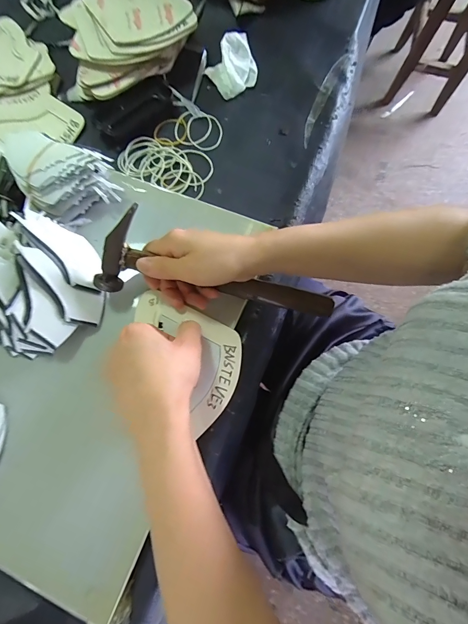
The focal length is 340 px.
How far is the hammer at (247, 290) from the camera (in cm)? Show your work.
Edge pixels: (95, 276), (334, 303)
True size parallel to the image plane ≈ 24.7 cm
Size in pixels = √((334 - 95)² + (303 - 276)²) = 241 px
Depth = focal length · true size / size in pixels = 340 · 24.7 / 241 = 34.8 cm
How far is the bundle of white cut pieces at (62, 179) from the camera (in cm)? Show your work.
Edge pixels: (6, 139), (121, 202)
True size parallel to the image plane ≈ 15.1 cm
Size in pixels = √((121 - 6)² + (202 - 139)²) = 131 px
Depth = focal length · true size / size in pixels = 340 · 15.1 / 131 = 39.2 cm
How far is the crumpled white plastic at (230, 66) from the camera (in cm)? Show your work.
Edge pixels: (228, 32), (228, 100)
True size parallel to the image plane ≈ 9.6 cm
Size in pixels = 100 - 32 = 68 px
Depth = focal length · true size / size in pixels = 340 · 9.6 / 68 = 48.0 cm
